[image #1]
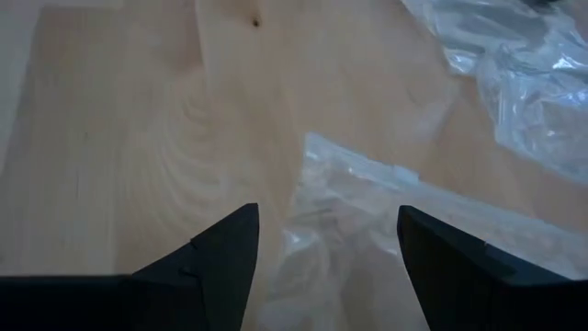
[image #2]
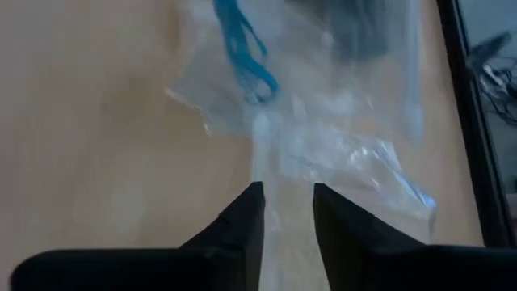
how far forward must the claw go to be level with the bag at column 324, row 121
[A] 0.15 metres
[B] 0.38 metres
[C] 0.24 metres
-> A
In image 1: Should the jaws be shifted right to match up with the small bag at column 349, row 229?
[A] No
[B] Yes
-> B
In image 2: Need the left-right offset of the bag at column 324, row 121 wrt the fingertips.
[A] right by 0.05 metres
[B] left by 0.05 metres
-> A
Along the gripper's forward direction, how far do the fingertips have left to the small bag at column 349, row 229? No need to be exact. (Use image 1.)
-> 0.03 metres
